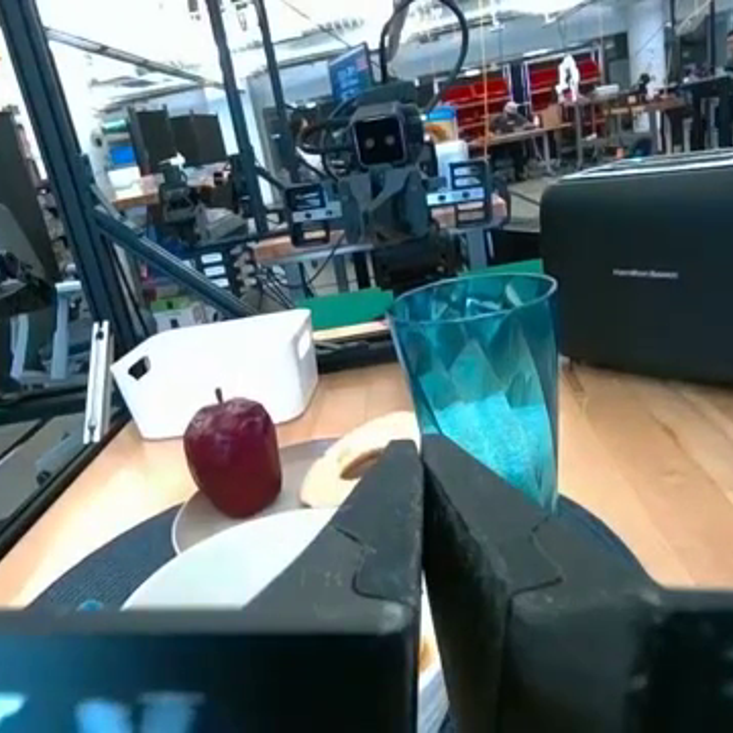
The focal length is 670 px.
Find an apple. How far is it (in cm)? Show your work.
Pixel: (229, 440)
Opposite edges: (195, 413), (276, 493)
Apparent size = √((276 - 195)² + (493 - 413)²) = 114 px
Physical size ≈ 8.4 cm
Distance from the camera = focal length × physical size / apparent size = 670 × 8.4 / 114 = 49.4 cm
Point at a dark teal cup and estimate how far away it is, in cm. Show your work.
Pixel: (473, 324)
Opposite edges: (412, 391), (556, 391)
Apparent size = 556 - 412 = 144 px
Physical size ≈ 7.2 cm
Distance from the camera = focal length × physical size / apparent size = 670 × 7.2 / 144 = 33.5 cm
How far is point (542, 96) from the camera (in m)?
4.95
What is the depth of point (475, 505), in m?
0.08
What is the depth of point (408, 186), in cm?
59.3
